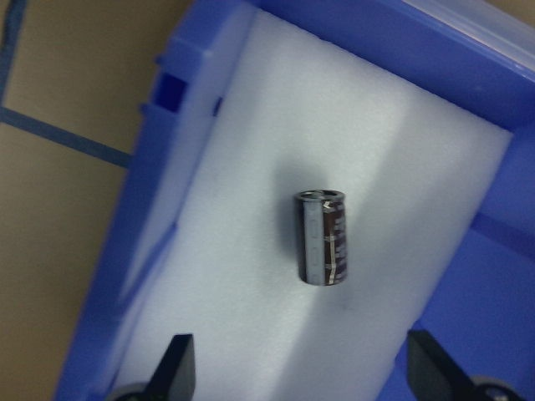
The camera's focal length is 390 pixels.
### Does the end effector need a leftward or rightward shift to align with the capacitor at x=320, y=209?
right

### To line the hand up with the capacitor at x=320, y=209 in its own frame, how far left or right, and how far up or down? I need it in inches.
right 0.7 in; up 1.8 in

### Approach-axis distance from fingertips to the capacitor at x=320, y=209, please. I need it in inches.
3.0 in

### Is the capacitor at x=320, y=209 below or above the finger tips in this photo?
above

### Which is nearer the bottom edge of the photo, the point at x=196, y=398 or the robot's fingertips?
the point at x=196, y=398

